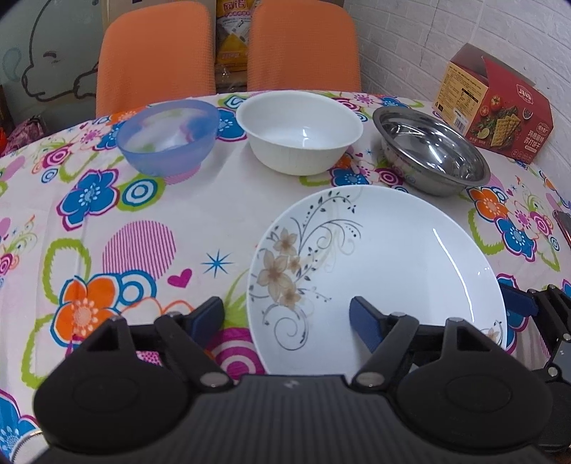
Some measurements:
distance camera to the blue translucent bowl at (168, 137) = 24 cm
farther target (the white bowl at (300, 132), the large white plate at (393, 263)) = The white bowl
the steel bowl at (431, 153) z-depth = 27 cm
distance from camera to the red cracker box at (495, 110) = 30 cm
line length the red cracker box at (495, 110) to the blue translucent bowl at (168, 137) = 47 cm
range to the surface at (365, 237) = 18 cm
